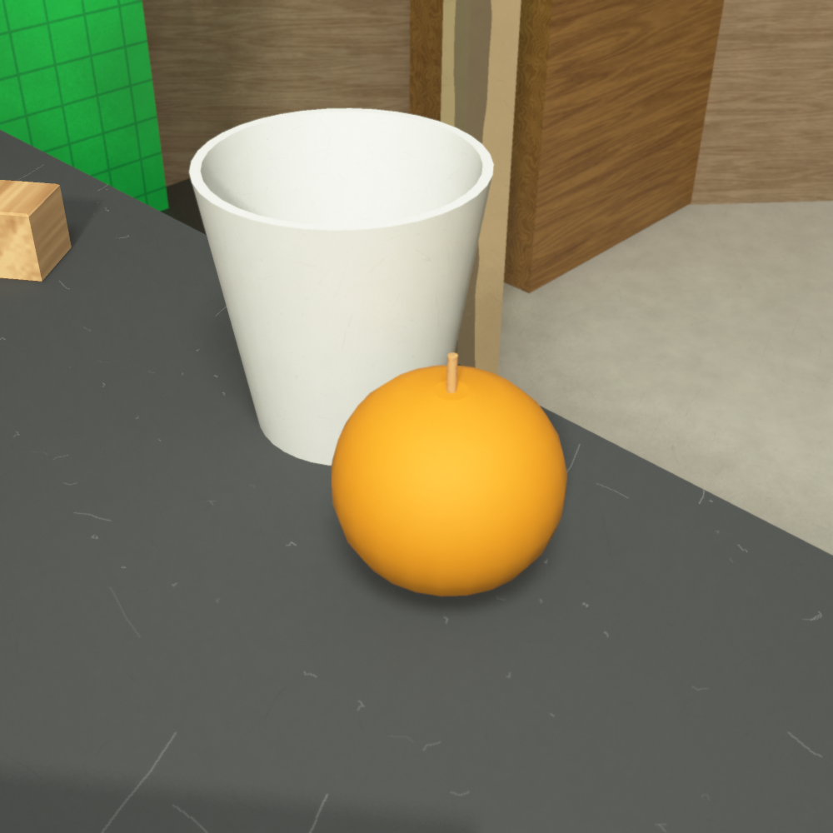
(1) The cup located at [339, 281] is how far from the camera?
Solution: 295 mm.
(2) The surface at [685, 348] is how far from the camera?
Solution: 2078 mm.
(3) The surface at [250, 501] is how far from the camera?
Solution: 330 mm.
